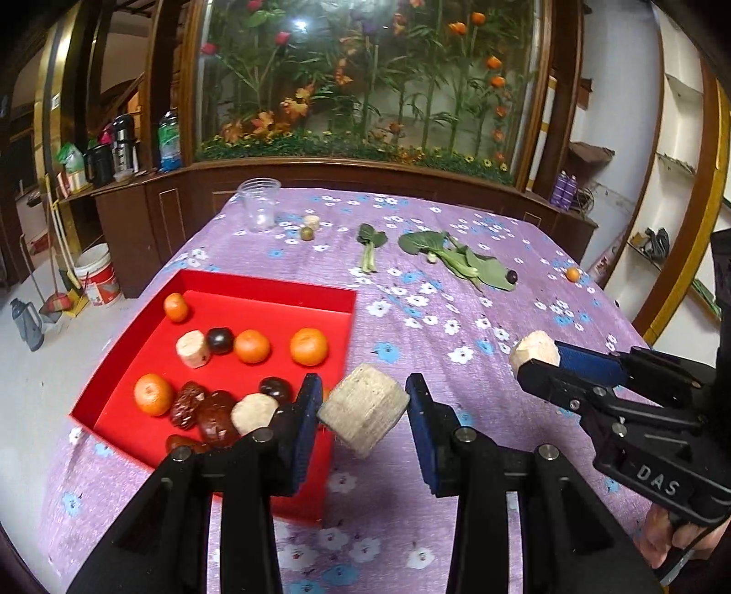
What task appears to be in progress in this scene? Food items are being picked up with grippers and gathered into a red tray.
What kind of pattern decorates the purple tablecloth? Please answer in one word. Floral
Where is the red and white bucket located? On the floor
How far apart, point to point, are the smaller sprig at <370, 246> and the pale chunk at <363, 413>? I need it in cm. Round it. Approximately 38 cm.
